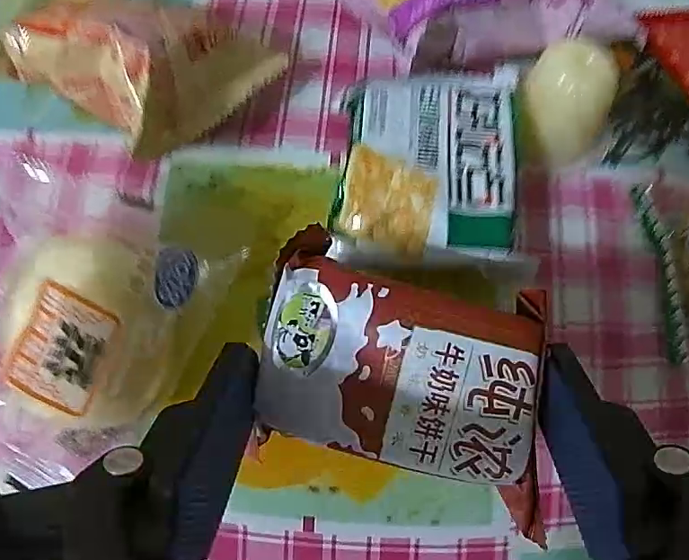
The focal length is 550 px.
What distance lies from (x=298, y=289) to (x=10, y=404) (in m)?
0.083

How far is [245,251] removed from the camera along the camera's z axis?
17.8 centimetres

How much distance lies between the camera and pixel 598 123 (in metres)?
0.165

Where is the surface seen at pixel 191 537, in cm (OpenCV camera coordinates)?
(-2.4, 4.0, 7.6)

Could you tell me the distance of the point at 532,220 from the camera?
0.179m

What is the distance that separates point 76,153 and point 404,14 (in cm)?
12.9

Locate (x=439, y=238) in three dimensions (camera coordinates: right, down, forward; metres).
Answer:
(0.026, -0.011, 0.150)

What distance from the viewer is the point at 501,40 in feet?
0.565

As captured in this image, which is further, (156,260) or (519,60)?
(519,60)

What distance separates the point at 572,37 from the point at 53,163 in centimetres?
19.8

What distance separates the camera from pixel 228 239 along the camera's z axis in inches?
7.05

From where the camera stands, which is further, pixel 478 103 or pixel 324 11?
pixel 324 11

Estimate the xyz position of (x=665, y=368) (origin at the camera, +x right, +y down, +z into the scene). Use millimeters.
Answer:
(109, 34, 167)

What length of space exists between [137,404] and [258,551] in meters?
0.060

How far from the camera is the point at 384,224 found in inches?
6.06

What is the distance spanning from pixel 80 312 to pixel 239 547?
0.087m

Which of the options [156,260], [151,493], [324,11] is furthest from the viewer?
[324,11]

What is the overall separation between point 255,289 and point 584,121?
0.120m

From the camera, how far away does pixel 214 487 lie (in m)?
0.089

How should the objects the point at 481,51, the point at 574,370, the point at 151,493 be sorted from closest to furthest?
the point at 151,493, the point at 574,370, the point at 481,51

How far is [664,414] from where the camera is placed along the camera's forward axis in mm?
163

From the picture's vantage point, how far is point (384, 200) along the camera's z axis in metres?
0.155
